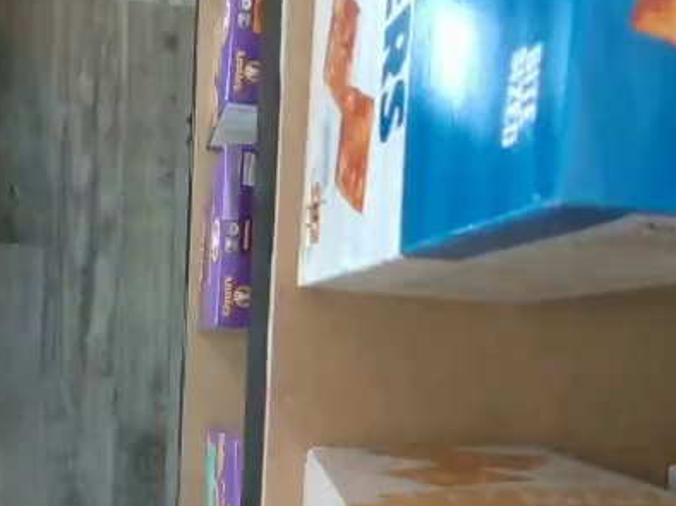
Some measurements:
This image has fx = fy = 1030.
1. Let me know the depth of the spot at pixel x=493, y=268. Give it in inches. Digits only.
9
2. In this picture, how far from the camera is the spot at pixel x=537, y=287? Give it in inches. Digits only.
10
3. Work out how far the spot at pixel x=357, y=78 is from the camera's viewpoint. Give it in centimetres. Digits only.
25
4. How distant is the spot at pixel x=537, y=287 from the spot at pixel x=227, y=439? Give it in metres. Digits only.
0.58
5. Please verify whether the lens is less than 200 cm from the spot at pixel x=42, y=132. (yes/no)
yes
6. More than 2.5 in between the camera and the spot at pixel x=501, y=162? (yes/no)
yes
